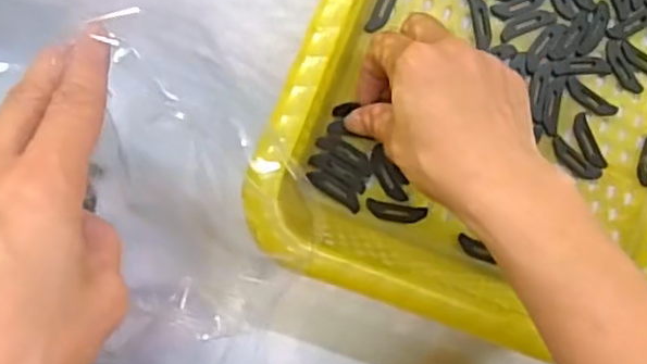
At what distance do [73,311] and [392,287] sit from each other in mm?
153

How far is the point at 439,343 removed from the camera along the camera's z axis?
0.437 metres

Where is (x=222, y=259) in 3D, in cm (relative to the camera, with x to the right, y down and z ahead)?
(-5.5, 4.2, 42.1)

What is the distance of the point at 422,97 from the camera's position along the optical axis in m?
0.338

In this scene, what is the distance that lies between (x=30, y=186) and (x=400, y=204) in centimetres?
23.6

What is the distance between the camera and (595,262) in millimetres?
292

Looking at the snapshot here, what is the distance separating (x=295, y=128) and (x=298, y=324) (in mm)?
138

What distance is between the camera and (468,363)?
439 mm

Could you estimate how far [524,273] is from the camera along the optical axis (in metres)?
0.302

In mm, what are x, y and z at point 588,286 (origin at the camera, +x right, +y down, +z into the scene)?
(104, 40, 287)

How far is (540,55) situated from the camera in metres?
0.430

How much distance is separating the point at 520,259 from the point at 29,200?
0.607 ft

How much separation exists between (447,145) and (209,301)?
0.562ft

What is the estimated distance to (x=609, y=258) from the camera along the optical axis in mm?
293

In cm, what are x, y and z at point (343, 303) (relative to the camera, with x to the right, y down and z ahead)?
(1.2, 6.9, 43.0)

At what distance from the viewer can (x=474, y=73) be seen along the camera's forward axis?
34.8 centimetres

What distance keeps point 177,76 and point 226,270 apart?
11.0cm

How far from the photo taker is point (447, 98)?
33.5 cm
